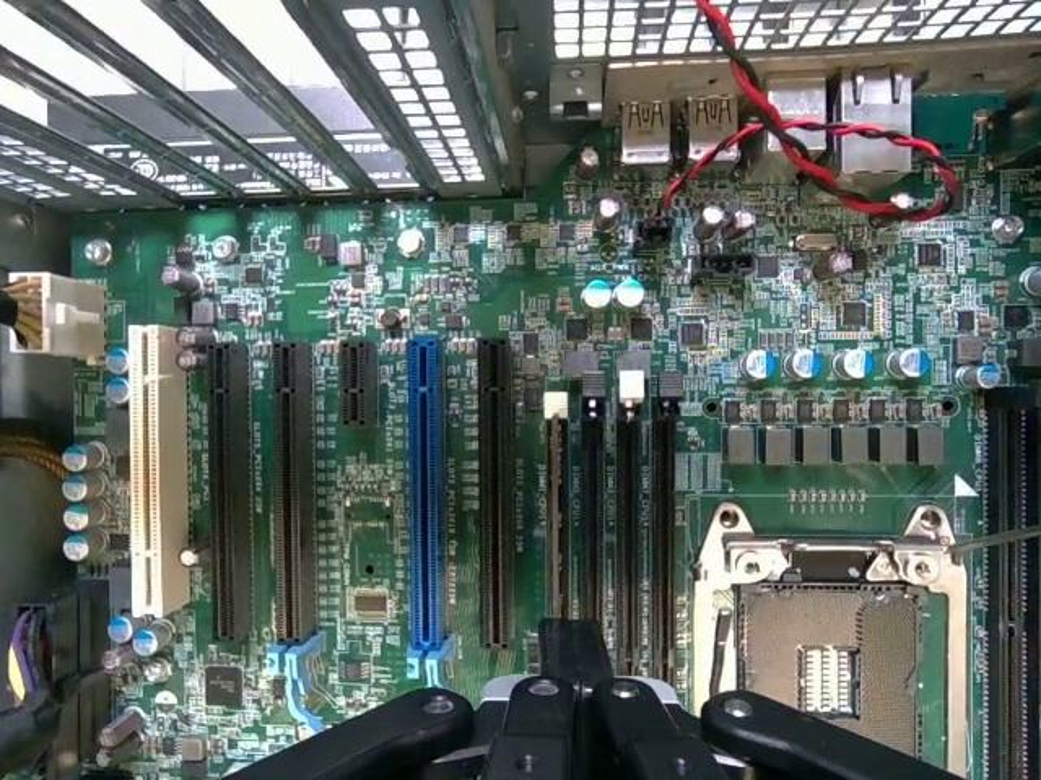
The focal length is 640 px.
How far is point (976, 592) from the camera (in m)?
0.18
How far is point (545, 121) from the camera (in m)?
0.18
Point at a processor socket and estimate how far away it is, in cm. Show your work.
Pixel: (831, 650)
Edges: (738, 663), (915, 671)
Apparent size = sqrt((915 - 738)^2 + (671 - 663)^2) = 177 px
Real size: about 5.0 cm
Depth = focal length * real size / apparent size = 640 * 5.0 / 177 = 18.1 cm
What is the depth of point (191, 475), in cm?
19.9
